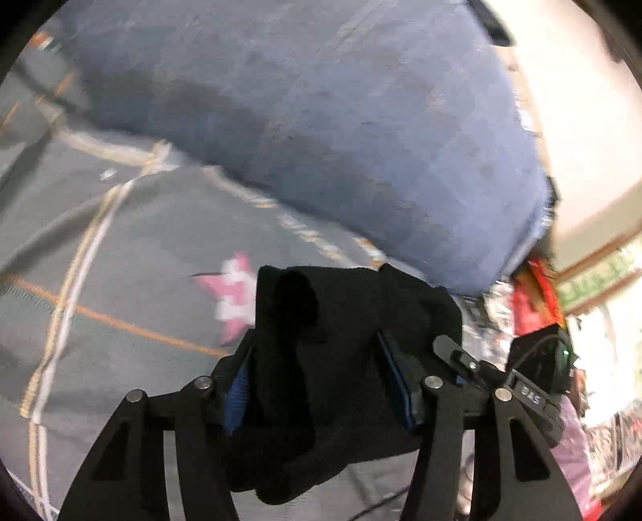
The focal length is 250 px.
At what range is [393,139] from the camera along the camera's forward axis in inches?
12.15

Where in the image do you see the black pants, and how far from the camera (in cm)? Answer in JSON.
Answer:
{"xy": [340, 361], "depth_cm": 10.2}

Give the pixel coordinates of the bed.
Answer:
[100, 281]

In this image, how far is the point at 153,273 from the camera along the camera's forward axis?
174 millimetres

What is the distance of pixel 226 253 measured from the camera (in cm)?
23.4

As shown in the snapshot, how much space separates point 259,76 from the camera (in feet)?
0.696

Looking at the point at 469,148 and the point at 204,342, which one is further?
the point at 469,148

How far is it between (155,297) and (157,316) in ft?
0.052

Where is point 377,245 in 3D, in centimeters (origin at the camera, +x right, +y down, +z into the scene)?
(11.1, -4.8, 46.3)

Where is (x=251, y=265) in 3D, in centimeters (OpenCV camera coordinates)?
(-6.9, -0.5, 24.7)

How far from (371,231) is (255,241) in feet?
0.782

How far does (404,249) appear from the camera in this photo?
0.484 m

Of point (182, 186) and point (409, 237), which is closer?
point (182, 186)

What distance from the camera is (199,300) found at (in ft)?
0.631

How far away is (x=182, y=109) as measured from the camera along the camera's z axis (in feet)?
0.703

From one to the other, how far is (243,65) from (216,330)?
0.922 ft

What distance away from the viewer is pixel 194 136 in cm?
24.7

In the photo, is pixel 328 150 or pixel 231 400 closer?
pixel 231 400

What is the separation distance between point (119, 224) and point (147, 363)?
125 millimetres
